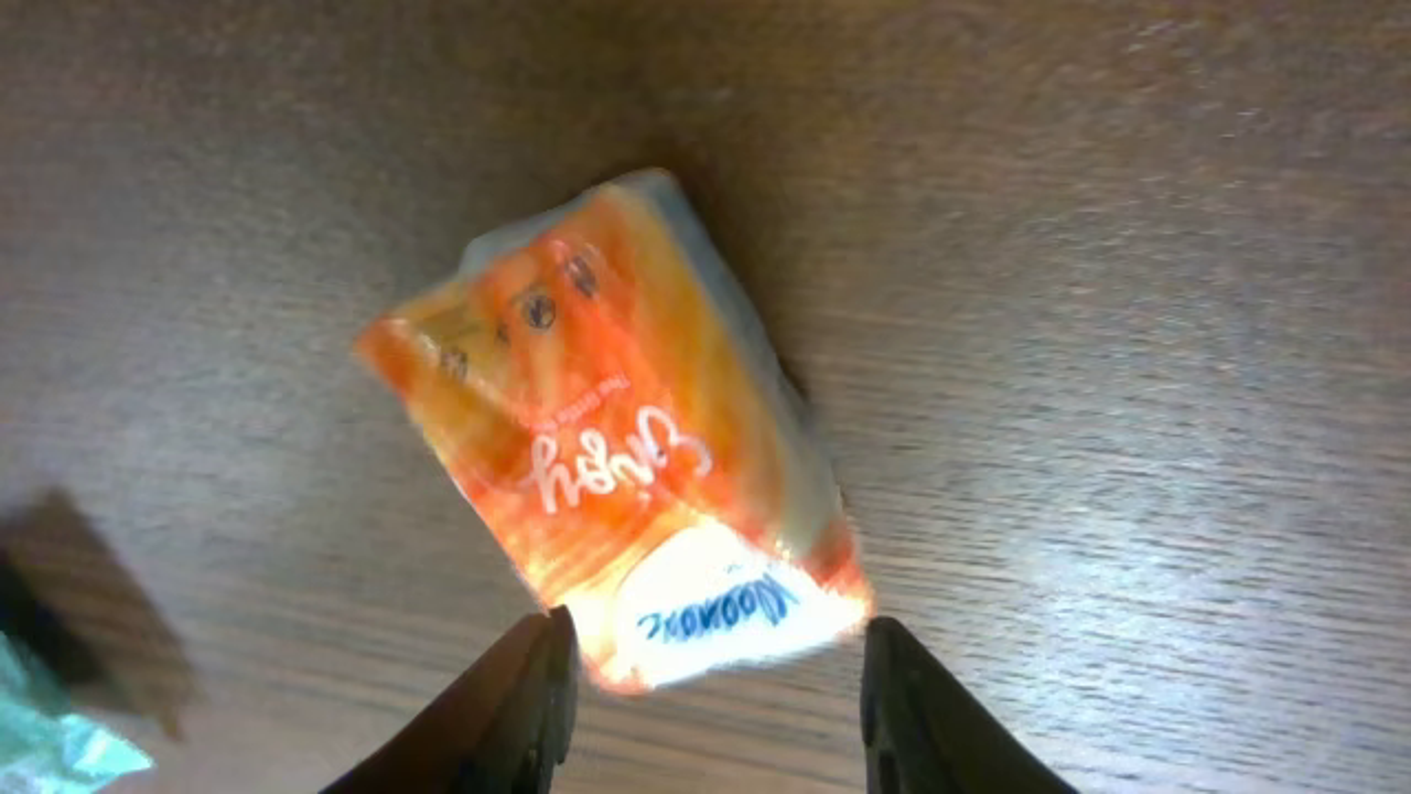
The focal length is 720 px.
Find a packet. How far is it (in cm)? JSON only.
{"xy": [580, 365], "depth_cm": 10.2}
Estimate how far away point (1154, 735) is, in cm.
14.2
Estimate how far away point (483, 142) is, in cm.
11.7
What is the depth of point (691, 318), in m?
0.103
